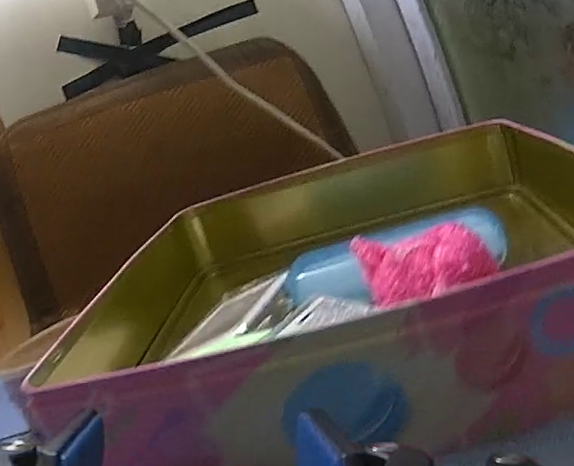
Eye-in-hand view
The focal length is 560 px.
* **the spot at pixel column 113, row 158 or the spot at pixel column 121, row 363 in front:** the spot at pixel column 121, row 363
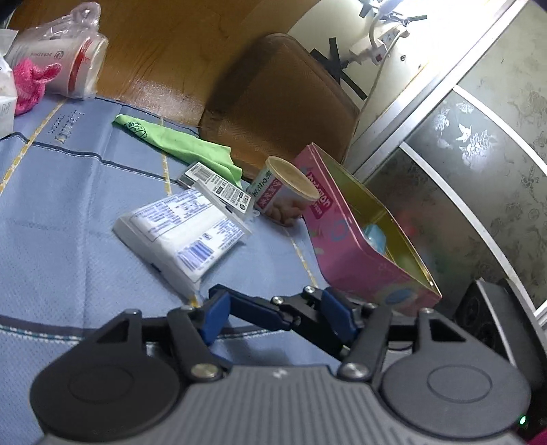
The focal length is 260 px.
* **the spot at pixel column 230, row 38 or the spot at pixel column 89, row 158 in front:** the spot at pixel column 89, row 158
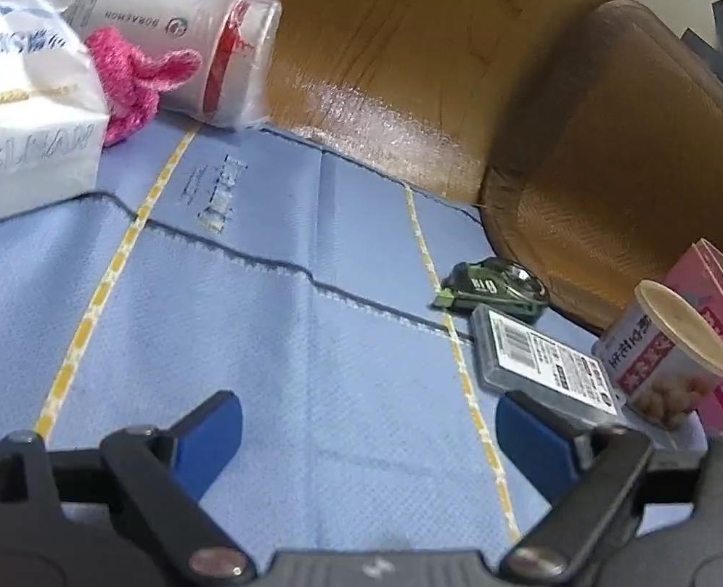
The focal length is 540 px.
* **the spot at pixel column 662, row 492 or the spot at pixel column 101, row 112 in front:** the spot at pixel column 662, row 492
